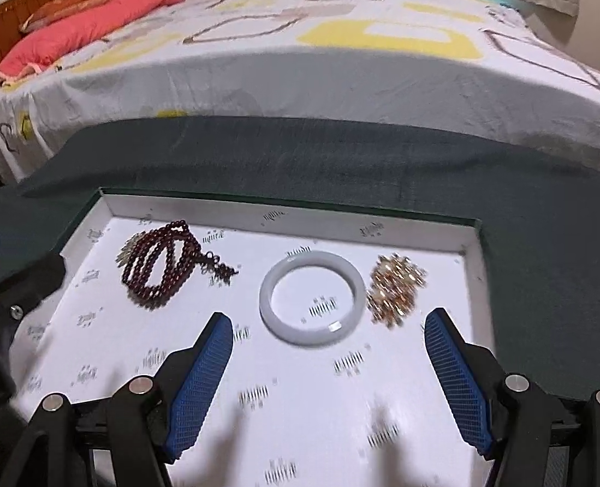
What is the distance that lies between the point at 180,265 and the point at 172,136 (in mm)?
257

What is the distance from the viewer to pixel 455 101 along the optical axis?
35.2 centimetres

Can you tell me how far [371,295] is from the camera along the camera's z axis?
8.53 inches

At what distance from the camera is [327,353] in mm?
197

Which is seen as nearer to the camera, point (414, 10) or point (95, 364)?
point (95, 364)

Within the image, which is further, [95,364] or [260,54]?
[260,54]

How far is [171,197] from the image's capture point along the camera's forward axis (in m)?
0.27

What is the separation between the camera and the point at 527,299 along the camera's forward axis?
20.6cm

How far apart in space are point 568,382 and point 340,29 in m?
0.54

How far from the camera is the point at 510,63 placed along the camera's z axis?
13.30 inches

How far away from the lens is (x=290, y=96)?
1.372 ft

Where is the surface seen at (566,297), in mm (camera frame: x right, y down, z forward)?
(210, 46, 201)

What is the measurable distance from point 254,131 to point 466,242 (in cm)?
28.9

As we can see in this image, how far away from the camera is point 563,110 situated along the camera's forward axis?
0.984 feet

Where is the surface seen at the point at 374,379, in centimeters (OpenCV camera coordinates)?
(4.2, 8.0, 18.2)

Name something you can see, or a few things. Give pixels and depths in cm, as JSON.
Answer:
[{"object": "tray", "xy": [472, 242], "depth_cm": 21.6}]

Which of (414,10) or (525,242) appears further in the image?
(414,10)

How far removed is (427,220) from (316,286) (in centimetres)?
9.0
